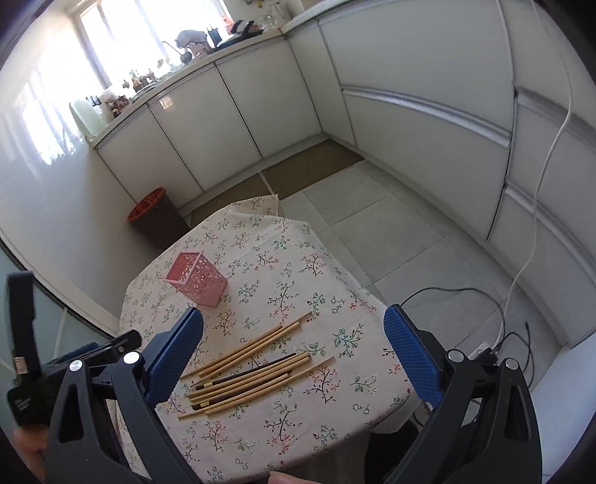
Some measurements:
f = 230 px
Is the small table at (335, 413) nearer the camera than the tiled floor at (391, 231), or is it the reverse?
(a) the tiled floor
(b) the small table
(b)
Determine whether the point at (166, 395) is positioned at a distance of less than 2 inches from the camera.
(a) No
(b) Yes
(a)
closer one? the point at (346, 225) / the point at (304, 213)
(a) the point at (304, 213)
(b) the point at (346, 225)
(b)
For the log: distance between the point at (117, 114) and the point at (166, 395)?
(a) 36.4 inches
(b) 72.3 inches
(b)
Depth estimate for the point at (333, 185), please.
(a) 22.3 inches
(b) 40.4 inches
(b)
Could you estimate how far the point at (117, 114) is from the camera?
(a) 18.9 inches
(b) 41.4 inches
(b)
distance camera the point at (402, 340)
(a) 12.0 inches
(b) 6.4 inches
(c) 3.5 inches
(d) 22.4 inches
(c)
